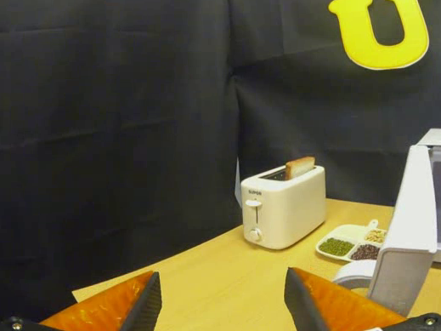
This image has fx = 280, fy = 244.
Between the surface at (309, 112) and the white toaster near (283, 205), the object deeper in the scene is the surface at (309, 112).
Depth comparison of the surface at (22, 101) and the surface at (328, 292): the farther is the surface at (22, 101).
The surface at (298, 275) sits 133 millimetres from the camera.
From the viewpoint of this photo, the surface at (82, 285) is 706 millimetres away.
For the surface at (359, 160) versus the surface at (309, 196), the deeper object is the surface at (359, 160).
